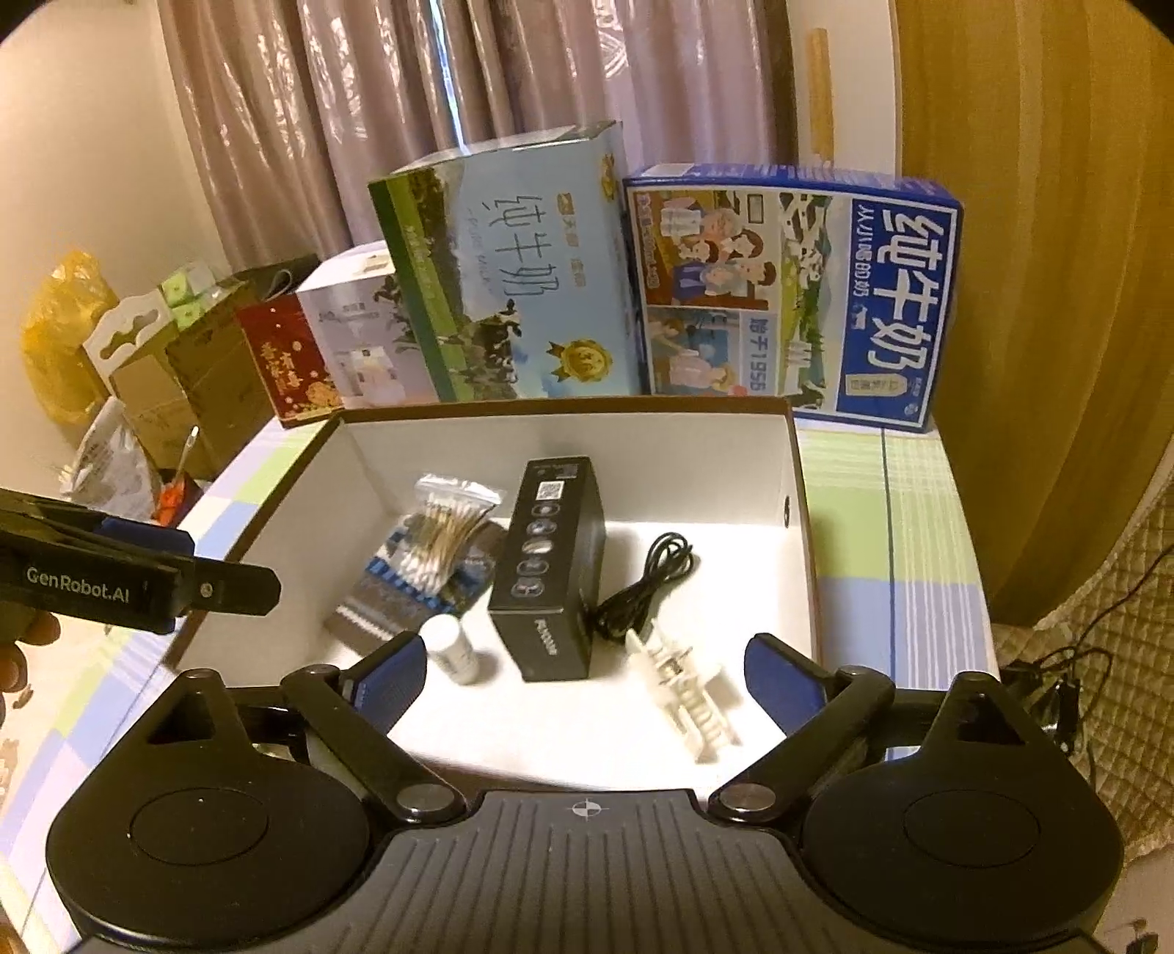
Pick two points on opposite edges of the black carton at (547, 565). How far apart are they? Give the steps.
Real span ≈ 14.7 cm
Endpoints: (534, 682), (560, 458)
Apparent span = √((560 - 534)² + (682 - 458)²) = 226 px
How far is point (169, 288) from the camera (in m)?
1.082
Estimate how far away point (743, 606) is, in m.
0.355
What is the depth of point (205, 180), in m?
1.275
